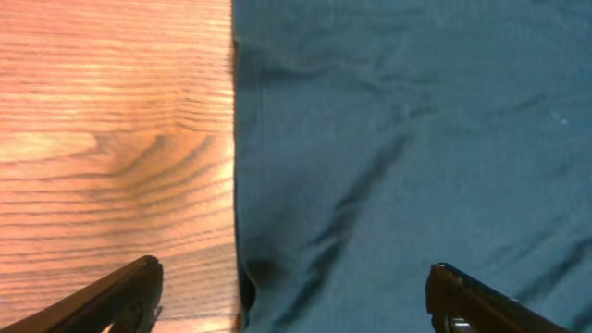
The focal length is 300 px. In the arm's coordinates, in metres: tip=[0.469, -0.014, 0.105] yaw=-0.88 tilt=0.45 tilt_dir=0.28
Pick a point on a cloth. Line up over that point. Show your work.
Cloth: at (413, 100)
Spot straight below the gripper: (263, 209)
Error right in the image ≈ 0.110 m
Error up in the image ≈ 0.078 m
Image right, in the arm's axes = (cos(yaw), sin(yaw)) = (cos(-0.88), sin(-0.88)) = (0.637, -0.771)
Image up, in the arm's axes = (-sin(yaw), cos(yaw)) = (0.771, 0.637)
Move = error right × image right + error up × image up = 0.110 × (0.637, -0.771) + 0.078 × (0.771, 0.637) = (0.130, -0.035) m
Goal = tip + move = (0.469, -0.014) + (0.130, -0.035) = (0.599, -0.049) m
Distance to move = √(0.130² + (-0.035)²) = 0.135 m
Lined up before the move (within 0.02 m)? 0.135 ≥ 0.02, so no
